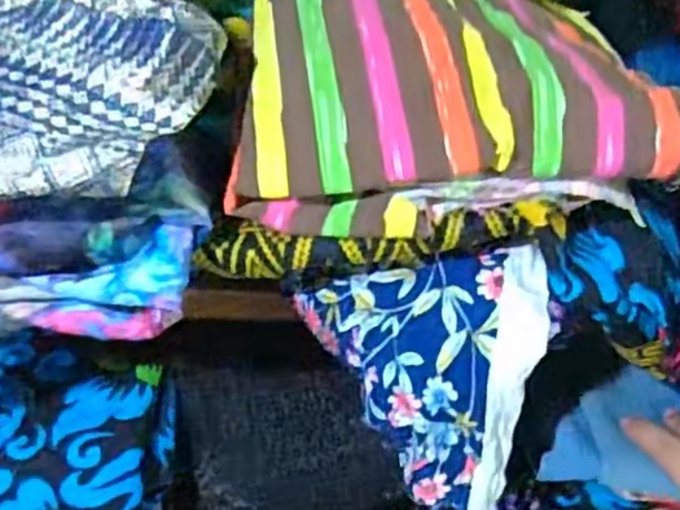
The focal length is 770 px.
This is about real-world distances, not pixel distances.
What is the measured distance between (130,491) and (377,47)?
258 millimetres

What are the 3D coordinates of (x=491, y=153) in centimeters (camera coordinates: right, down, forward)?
(5.8, -3.8, 29.5)

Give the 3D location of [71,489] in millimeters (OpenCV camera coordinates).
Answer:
(-140, 124, 407)

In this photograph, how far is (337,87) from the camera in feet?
1.073

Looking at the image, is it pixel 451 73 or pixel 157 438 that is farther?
pixel 157 438

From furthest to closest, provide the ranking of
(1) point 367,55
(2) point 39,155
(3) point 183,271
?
(1) point 367,55 > (3) point 183,271 > (2) point 39,155

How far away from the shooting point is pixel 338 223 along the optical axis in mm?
314

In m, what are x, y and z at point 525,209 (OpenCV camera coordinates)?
(0.076, -0.018, 0.312)

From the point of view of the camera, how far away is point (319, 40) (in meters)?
0.353

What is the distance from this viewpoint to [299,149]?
1.017 feet

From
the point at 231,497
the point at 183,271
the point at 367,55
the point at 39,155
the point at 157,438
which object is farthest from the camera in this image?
the point at 231,497

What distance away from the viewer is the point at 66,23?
32.0 cm

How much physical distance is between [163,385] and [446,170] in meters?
0.246

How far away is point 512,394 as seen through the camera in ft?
1.100

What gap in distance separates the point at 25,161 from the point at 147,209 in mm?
45

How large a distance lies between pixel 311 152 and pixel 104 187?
0.261ft

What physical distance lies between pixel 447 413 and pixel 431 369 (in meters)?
0.022

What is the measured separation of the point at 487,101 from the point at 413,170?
0.043 m

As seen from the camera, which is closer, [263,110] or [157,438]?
[263,110]

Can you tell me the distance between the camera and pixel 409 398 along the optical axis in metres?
0.324

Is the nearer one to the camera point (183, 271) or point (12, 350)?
point (183, 271)

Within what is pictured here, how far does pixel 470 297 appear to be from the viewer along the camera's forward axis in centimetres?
33.1

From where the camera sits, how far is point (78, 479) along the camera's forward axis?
16.14 inches
